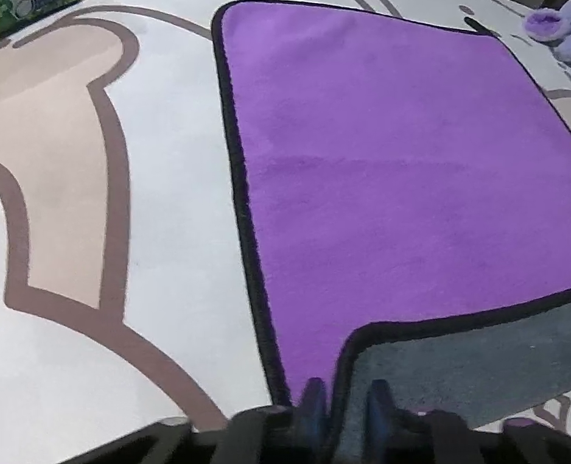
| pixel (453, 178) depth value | 25.3 centimeters |
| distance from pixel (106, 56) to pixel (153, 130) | 8.5 centimeters |
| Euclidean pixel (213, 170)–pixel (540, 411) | 19.8 centimeters |
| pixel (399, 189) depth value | 23.6 centimeters |
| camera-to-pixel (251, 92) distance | 25.9 centimeters |
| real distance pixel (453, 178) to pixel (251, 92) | 12.9 centimeters |
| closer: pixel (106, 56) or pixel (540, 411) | pixel (540, 411) |
